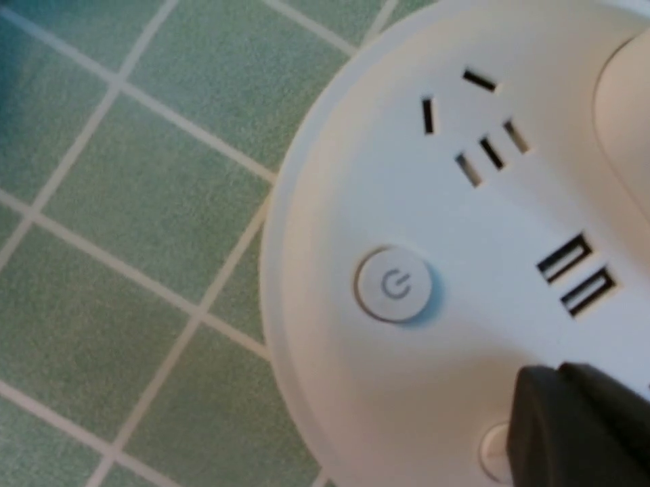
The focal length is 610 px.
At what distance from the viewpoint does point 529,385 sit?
0.11 m

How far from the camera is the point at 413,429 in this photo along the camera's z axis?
0.405ft

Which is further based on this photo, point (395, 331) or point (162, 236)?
point (162, 236)

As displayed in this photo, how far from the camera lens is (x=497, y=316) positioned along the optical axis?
0.13m

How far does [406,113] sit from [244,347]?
69mm

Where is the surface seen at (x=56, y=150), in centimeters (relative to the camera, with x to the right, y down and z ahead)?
(-6.6, -2.3, 15.0)

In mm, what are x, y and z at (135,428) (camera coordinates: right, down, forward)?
(-46, 45, 148)

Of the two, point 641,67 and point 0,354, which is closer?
point 641,67

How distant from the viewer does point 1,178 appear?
0.487ft

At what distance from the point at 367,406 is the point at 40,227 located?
3.52 inches

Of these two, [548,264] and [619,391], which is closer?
[619,391]

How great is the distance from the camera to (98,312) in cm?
14.9

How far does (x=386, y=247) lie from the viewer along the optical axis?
0.12 m

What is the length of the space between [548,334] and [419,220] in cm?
3.6

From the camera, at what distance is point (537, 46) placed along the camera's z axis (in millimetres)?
134

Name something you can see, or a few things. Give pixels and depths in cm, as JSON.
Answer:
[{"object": "small round button", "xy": [493, 450], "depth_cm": 12.4}]

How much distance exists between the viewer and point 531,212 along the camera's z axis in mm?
129

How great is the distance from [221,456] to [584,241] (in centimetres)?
9.8
